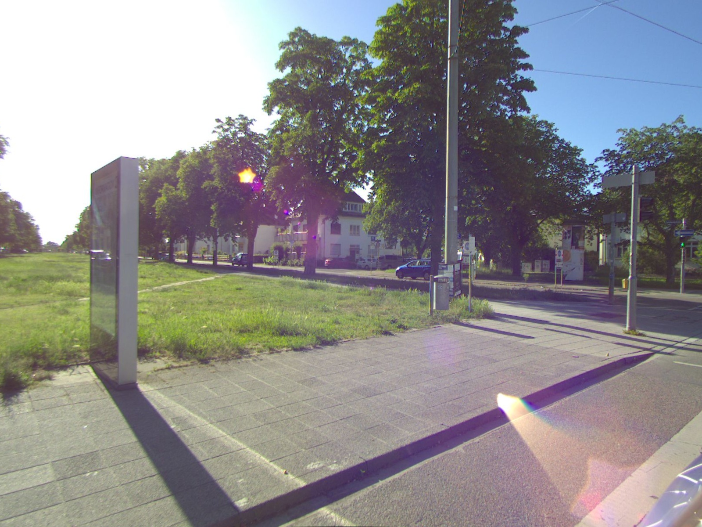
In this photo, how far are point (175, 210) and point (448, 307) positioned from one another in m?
36.4

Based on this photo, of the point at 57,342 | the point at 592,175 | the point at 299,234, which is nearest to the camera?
the point at 57,342

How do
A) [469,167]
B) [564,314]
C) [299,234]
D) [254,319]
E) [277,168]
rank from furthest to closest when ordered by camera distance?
1. [299,234]
2. [277,168]
3. [469,167]
4. [564,314]
5. [254,319]

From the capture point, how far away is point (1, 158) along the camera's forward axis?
105 feet

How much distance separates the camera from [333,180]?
28.3m

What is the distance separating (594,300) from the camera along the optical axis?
53.6 feet

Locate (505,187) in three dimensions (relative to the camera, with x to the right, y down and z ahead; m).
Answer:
(5.90, -2.78, 16.74)

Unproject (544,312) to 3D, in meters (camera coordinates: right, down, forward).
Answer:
(5.09, 1.23, 11.62)

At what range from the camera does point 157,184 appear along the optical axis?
52.0 m

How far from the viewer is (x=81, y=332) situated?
6127 mm

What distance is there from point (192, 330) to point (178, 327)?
56cm

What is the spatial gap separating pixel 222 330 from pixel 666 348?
7778 millimetres

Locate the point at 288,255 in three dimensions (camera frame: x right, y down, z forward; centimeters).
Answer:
(-896, -111, 6195)

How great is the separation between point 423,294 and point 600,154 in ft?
78.1

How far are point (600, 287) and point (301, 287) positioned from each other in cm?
1642

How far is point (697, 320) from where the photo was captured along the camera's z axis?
11154 millimetres

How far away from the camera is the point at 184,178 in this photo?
4207cm

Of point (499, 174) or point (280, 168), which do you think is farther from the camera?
point (280, 168)

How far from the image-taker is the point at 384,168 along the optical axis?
19.0 metres

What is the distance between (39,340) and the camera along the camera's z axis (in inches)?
222

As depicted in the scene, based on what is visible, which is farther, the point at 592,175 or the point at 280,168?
the point at 592,175

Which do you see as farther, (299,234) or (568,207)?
(299,234)

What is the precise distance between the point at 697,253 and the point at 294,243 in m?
44.0
